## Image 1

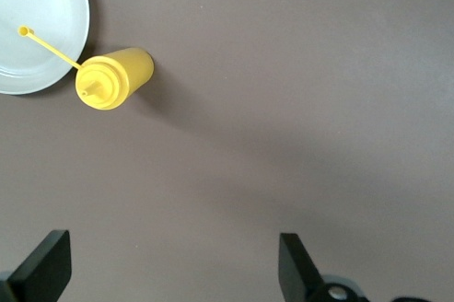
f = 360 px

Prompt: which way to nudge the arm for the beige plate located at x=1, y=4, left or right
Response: left

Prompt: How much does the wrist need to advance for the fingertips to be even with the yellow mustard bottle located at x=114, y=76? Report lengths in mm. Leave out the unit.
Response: 151

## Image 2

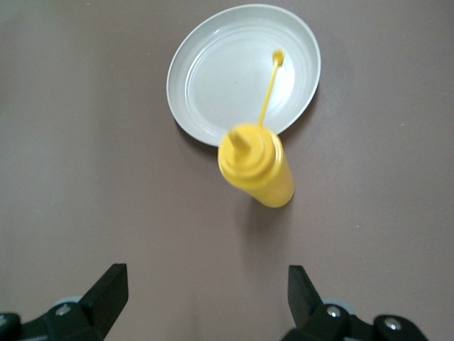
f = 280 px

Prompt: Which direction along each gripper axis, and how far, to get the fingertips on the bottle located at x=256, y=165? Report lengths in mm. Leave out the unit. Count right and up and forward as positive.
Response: 30, 61, 27

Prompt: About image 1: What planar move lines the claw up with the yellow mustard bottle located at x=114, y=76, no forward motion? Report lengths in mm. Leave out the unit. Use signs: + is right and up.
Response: -62, 72

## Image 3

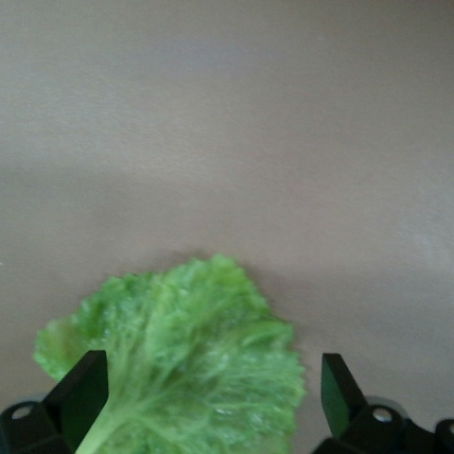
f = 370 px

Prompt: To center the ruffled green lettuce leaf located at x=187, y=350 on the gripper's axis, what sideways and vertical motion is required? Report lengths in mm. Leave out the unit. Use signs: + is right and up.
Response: -14, 3

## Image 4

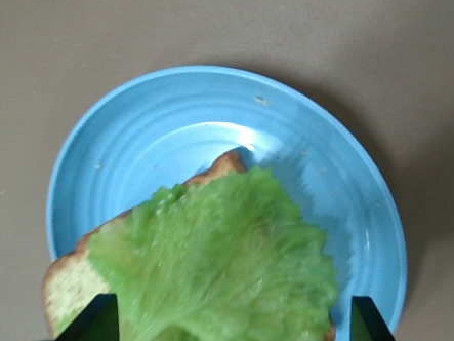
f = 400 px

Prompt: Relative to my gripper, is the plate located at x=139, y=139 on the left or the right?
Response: left

